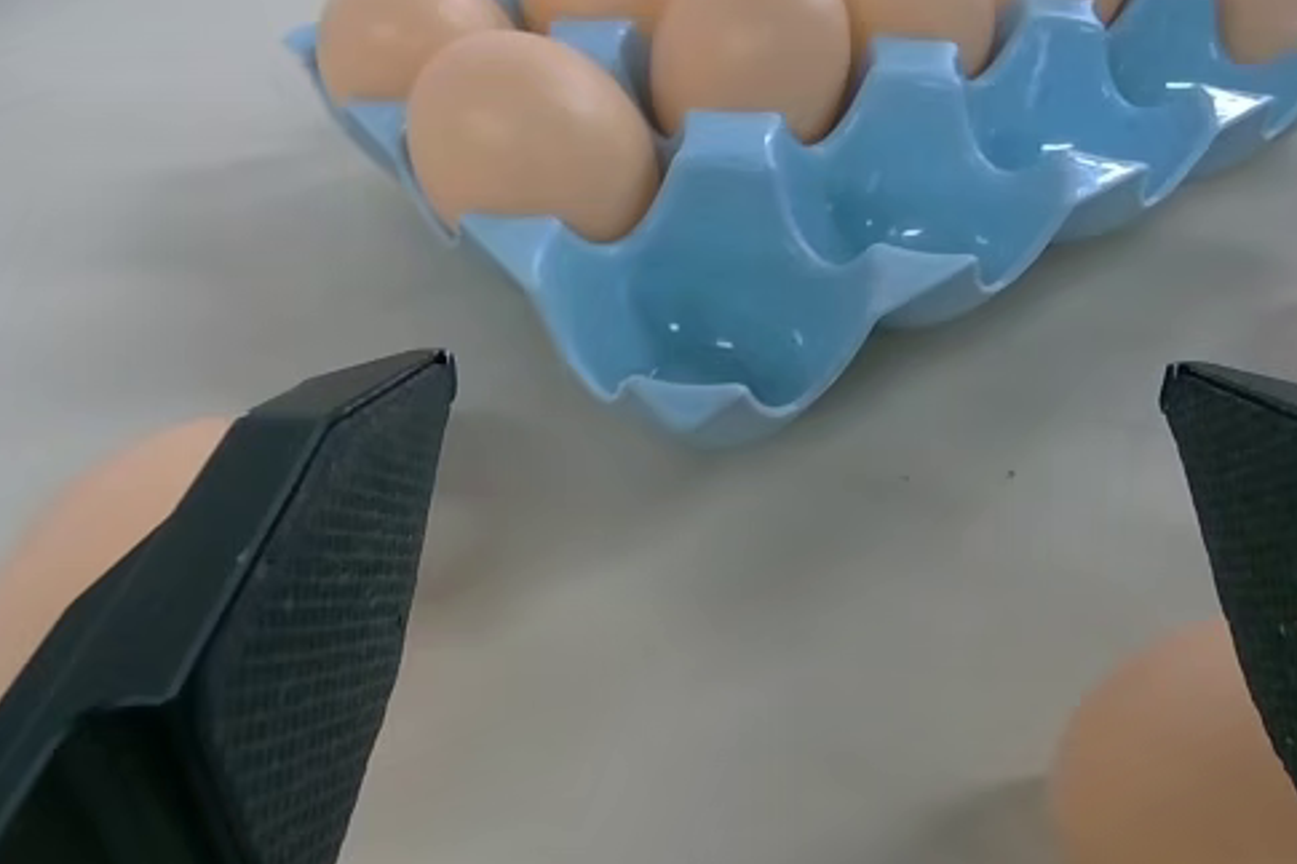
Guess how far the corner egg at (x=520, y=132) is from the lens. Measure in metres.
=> 0.170
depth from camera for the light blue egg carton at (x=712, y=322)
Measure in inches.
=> 7.0
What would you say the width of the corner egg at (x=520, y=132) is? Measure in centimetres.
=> 4.1
